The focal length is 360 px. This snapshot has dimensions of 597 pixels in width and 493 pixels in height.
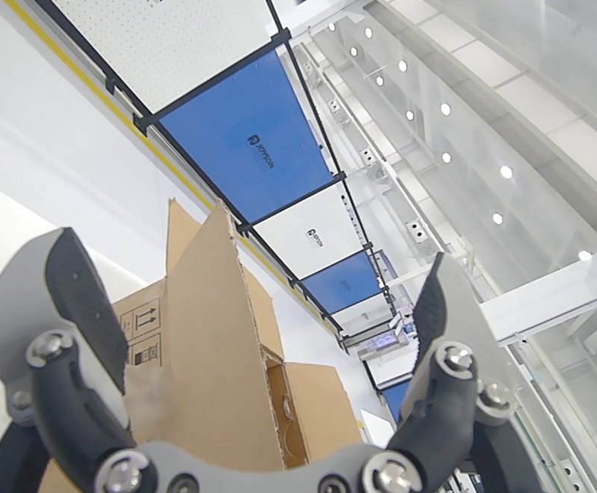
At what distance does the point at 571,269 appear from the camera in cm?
661.7

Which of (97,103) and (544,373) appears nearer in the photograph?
(97,103)

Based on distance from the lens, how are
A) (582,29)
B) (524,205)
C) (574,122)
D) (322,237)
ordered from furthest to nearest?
(524,205) > (574,122) > (582,29) > (322,237)

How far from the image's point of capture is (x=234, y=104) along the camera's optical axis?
96.45 inches

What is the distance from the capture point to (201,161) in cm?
274.1

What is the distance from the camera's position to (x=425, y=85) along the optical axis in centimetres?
864.6

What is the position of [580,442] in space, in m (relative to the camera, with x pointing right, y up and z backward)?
(5.756, -3.999, -7.563)

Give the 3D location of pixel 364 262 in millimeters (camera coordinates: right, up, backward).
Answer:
(829, -199, -4693)

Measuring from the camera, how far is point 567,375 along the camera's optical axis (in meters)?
7.995

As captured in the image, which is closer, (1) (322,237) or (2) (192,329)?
(2) (192,329)

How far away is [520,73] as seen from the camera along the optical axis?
703.1cm

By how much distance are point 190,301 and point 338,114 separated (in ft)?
30.812

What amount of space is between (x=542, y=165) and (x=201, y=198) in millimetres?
7077

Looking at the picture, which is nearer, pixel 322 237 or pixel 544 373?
pixel 322 237

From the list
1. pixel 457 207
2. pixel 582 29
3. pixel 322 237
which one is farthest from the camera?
pixel 457 207

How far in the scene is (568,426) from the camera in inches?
302.75

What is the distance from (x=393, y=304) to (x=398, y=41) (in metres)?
6.291

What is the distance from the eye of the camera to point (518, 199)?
775.9 cm

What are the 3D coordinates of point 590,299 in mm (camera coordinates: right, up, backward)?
(4926, -907, -6383)

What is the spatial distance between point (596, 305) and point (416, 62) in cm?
612.1

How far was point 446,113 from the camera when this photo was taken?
842.9 cm

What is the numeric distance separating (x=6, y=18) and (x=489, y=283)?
9103 mm

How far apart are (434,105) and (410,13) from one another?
209.5cm
